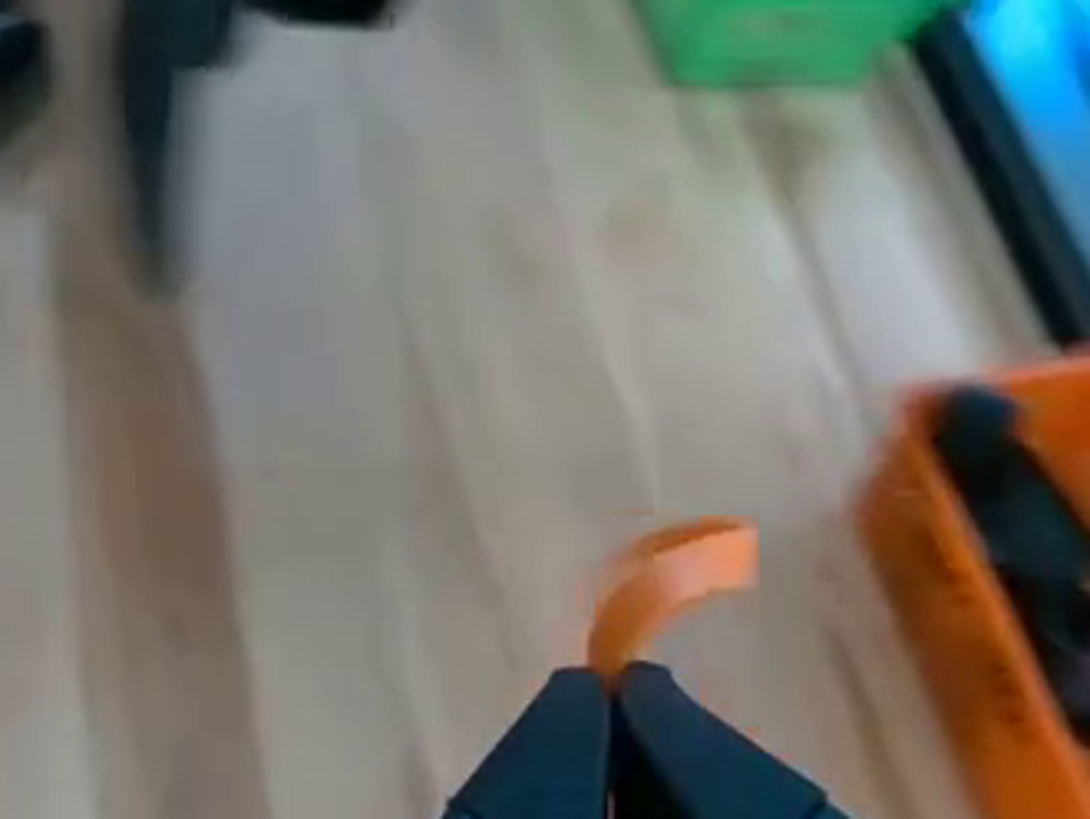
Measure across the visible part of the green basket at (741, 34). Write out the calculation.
Real size: about 11.7 cm
Edges: (639, 9), (939, 9)
Apparent size = 939 - 639 = 300 px
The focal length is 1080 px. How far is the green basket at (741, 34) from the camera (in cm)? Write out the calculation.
Depth = focal length * real size / apparent size = 1080 * 11.7 / 300 = 42.1 cm
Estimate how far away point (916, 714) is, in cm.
34.2
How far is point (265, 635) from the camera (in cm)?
30.4
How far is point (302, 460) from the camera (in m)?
0.328
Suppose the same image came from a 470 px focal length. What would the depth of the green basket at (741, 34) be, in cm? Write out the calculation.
Depth = focal length * real size / apparent size = 470 * 11.7 / 300 = 18.3 cm
